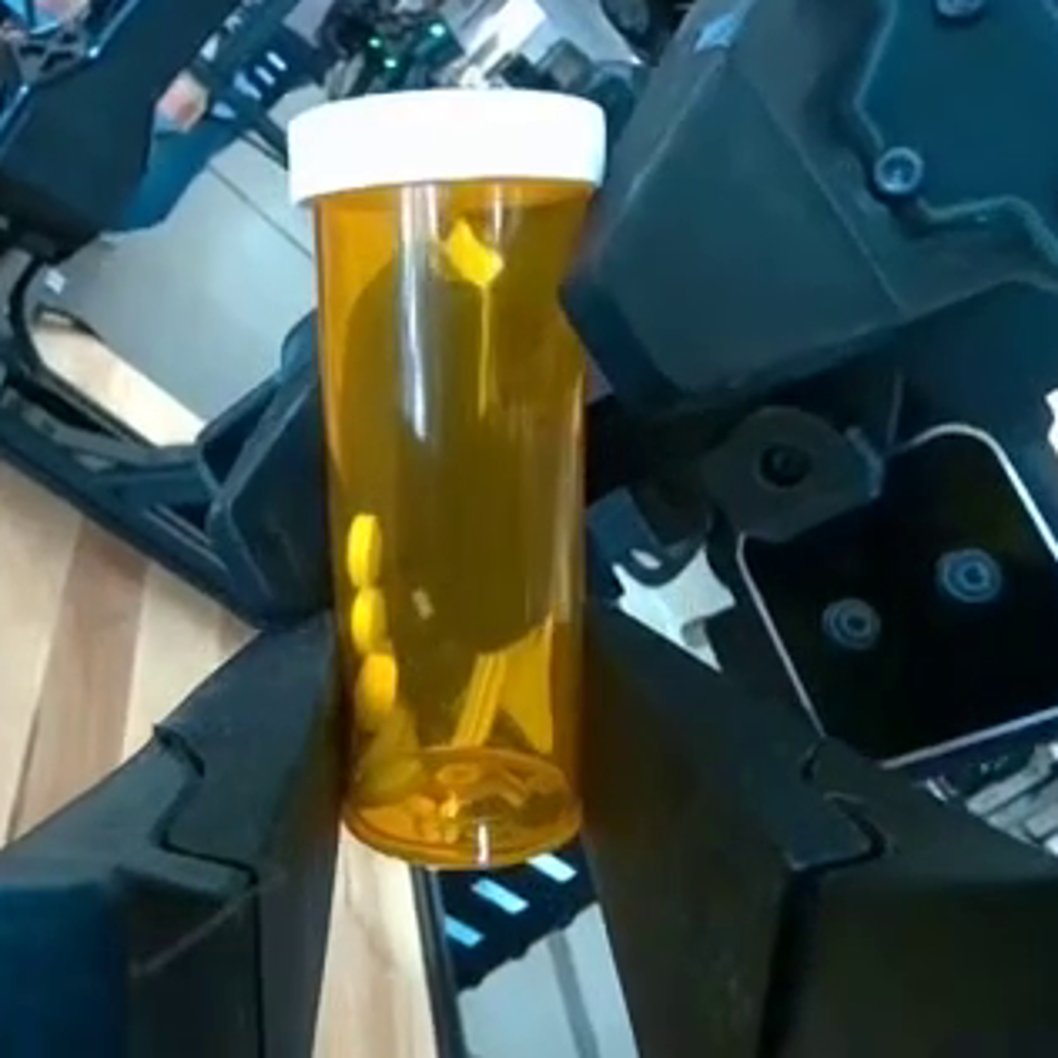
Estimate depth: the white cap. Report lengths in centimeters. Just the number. 8.7
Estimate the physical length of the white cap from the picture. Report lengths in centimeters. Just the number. 2.7
